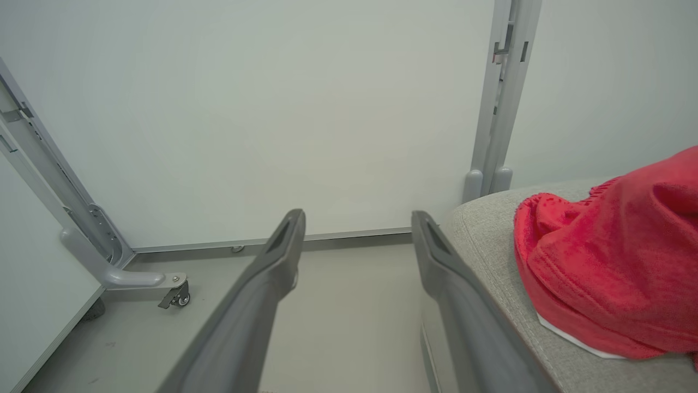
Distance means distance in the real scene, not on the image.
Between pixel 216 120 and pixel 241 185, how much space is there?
0.526ft

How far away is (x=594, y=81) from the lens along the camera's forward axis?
0.508 m

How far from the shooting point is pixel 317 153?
59.5 centimetres

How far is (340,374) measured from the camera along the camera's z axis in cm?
50.0

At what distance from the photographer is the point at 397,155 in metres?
0.600

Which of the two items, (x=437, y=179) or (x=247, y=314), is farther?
(x=437, y=179)

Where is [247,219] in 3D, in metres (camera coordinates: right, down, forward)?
(-0.260, 0.062, 0.695)

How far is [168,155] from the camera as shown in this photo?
0.595 metres

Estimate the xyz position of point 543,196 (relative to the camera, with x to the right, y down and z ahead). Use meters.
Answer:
(0.182, 0.001, 0.247)

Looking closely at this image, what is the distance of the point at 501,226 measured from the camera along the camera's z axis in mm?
308

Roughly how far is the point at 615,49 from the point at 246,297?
2.401 ft

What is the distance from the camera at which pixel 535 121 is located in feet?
1.830

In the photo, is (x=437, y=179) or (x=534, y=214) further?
(x=437, y=179)

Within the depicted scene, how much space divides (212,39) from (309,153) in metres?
0.274

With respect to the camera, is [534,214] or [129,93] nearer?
[534,214]

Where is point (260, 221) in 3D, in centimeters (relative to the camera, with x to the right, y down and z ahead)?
(-22.9, 6.8, 69.9)

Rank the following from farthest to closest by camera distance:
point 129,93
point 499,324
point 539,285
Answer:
point 129,93 > point 539,285 > point 499,324

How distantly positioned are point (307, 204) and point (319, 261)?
18.0cm

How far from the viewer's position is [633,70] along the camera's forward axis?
1.612ft

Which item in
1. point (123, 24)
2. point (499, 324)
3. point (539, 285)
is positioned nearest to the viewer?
point (499, 324)

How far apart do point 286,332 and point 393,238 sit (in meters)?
0.382

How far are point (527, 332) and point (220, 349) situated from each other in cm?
25.2

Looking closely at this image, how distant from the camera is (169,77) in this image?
0.505 metres
